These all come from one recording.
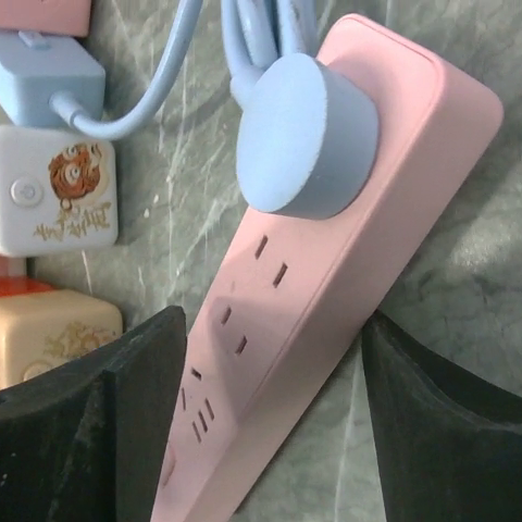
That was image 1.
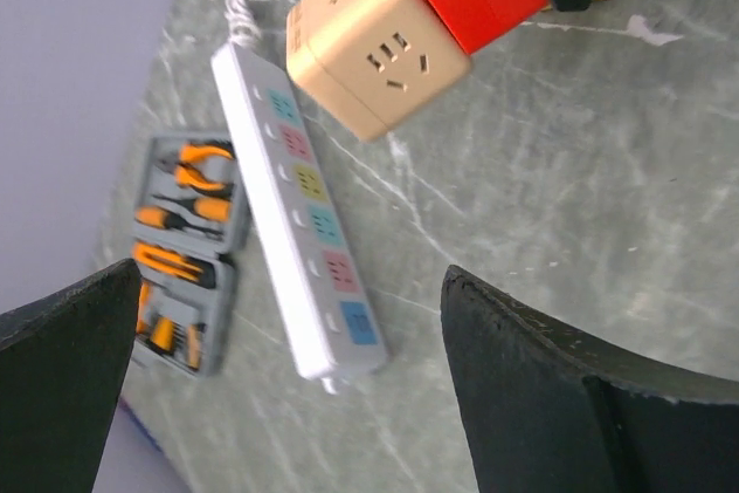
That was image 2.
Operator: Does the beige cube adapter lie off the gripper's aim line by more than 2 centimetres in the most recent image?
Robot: Yes.
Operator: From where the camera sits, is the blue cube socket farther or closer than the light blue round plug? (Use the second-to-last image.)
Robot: Farther.
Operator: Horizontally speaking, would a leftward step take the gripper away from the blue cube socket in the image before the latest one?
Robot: No.
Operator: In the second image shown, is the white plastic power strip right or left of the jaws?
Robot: Right.
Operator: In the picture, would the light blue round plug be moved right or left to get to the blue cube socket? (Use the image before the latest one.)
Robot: Left.
